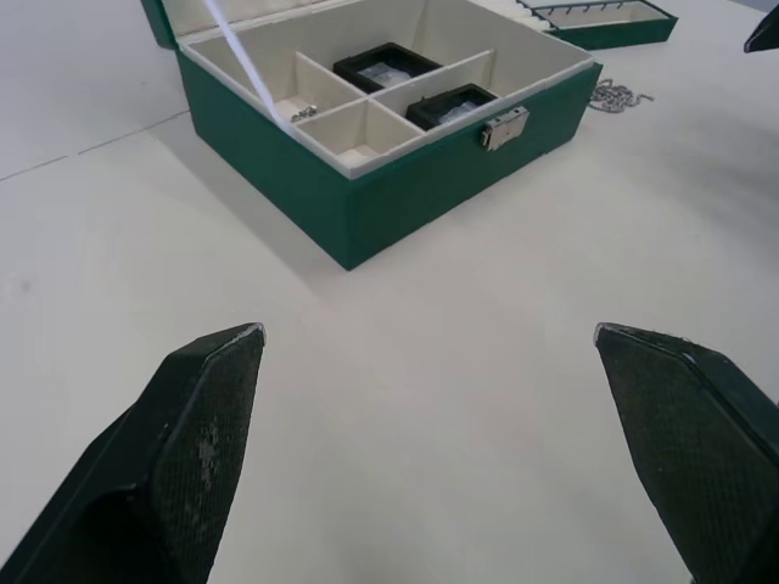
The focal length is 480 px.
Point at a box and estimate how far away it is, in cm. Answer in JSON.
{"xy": [360, 177], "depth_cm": 21.8}
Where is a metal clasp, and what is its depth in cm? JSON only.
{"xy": [506, 127], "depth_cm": 26.6}
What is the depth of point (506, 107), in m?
0.269
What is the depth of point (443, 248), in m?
0.270
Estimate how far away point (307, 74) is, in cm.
33.4
